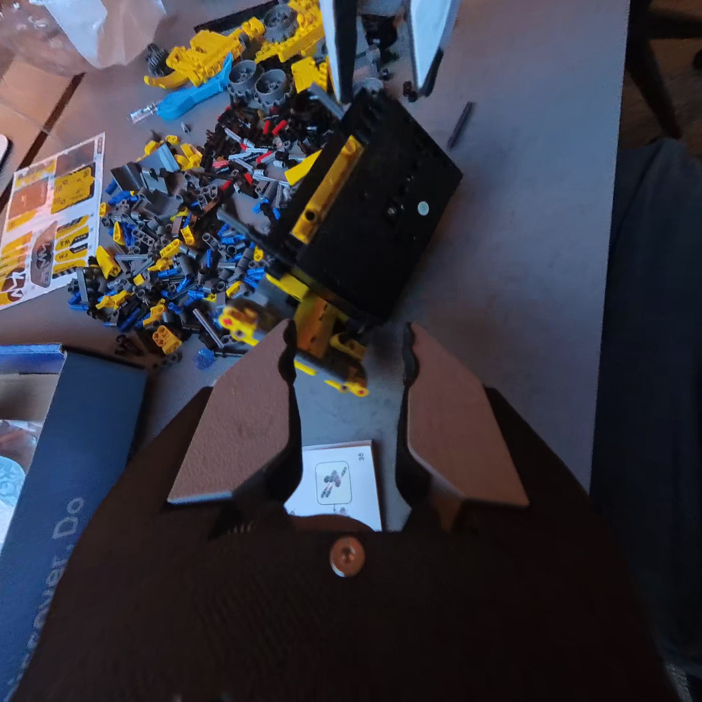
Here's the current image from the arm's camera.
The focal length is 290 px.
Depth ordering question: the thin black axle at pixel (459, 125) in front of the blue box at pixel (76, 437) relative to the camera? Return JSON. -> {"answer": false}
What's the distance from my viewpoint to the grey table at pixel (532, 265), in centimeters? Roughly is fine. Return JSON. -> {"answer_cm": 19}
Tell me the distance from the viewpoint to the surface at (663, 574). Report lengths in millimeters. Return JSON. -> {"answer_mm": 201}
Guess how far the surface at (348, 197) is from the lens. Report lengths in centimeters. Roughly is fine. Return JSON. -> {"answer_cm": 15}
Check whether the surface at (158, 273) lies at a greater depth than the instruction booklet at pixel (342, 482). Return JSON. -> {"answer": true}
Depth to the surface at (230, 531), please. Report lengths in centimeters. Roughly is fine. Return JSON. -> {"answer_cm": 6}
